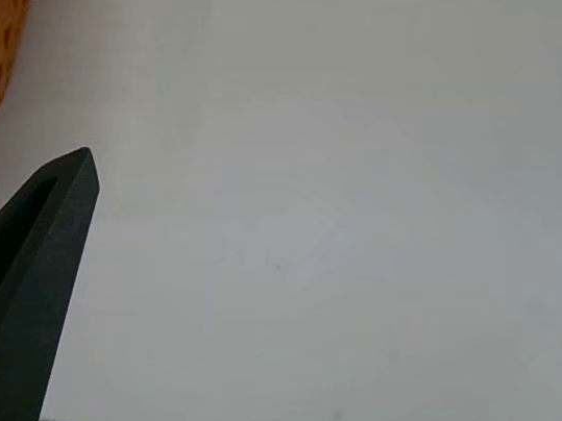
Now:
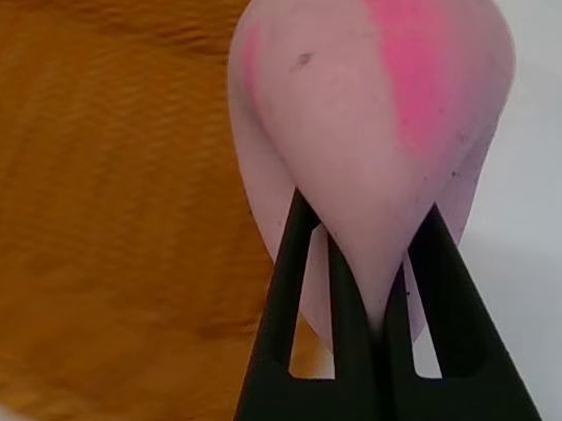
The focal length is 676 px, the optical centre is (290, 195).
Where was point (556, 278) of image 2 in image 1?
[199, 31]
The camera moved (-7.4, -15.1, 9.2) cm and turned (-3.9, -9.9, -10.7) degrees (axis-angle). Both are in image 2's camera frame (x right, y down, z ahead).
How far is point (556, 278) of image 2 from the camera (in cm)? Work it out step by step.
In image 1: (199, 31)
Lens distortion: small
Corrected for the turn = (199, 31) rotated by (3.9, 9.9, 10.7) degrees = (352, -21)
Disparity in y = -21 - 278 = -299 px
Pixels from centre = -21 - 195 = -216 px
Depth = (focal length × move down - pixels from centre × move ahead) / disparity = (676 × (-15.1) - (-216) × 9.2) / (-299) = (-10207.6 - (-1987.2)) / (-299) = -8220.4 / (-299) = 27.5 cm
